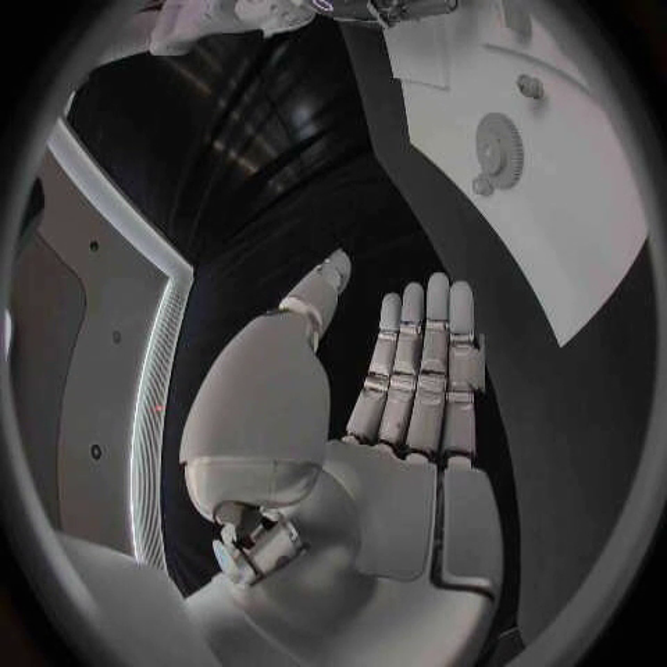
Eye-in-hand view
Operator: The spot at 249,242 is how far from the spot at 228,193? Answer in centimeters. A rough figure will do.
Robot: 41 cm
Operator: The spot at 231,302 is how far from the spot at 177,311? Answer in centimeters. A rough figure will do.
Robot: 79 cm
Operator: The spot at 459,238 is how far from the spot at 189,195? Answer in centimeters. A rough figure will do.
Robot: 183 cm
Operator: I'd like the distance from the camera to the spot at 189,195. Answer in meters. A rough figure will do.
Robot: 1.12 m
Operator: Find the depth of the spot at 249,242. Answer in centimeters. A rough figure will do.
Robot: 141 cm
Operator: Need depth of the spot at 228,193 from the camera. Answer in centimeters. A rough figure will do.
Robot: 128 cm
